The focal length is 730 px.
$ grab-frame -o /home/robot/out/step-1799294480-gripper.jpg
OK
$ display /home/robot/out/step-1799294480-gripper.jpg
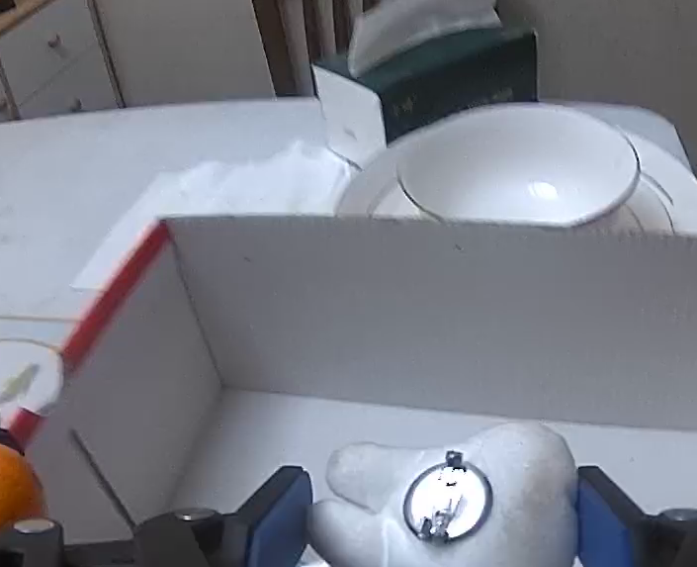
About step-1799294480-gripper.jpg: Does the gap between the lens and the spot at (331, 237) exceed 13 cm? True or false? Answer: True.
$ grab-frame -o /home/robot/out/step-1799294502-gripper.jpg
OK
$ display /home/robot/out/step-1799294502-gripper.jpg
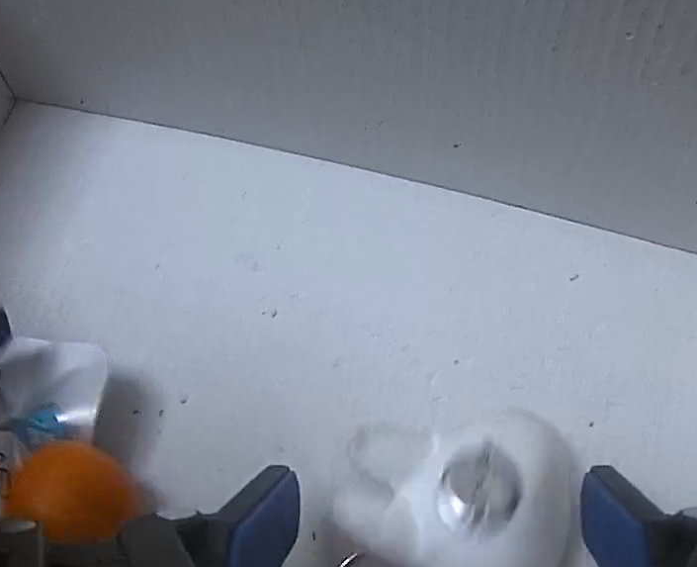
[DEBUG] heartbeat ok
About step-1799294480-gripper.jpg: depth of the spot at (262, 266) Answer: Measured from the camera, the spot at (262, 266) is 31.7 cm away.
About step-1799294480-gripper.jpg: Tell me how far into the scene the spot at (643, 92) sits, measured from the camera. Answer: The spot at (643, 92) lies at roughly 118.3 cm from the camera.
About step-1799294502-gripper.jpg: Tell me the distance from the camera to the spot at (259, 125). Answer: The spot at (259, 125) is at a depth of 22.3 cm.
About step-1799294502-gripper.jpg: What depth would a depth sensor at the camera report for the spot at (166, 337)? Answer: The spot at (166, 337) is at a depth of 20.8 cm.
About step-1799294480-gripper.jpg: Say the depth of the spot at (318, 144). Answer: The distance between the lens and the spot at (318, 144) is 56.8 cm.
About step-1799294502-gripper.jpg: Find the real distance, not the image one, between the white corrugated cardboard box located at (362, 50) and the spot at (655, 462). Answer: The spot at (655, 462) lies at a distance from the white corrugated cardboard box located at (362, 50) of about 13.3 cm.
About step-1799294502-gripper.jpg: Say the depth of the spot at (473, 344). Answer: By my estimate, the spot at (473, 344) is 20.1 cm from the camera.
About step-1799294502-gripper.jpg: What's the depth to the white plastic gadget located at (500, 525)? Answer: From where the picture was taken, the white plastic gadget located at (500, 525) is about 14.4 cm away.
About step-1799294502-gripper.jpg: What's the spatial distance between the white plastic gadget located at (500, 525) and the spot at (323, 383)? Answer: The segment joining the white plastic gadget located at (500, 525) and the spot at (323, 383) has a length of 7.0 cm.
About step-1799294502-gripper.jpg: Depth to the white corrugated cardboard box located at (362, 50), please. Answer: The range from the camera to the white corrugated cardboard box located at (362, 50) is 18.0 cm.
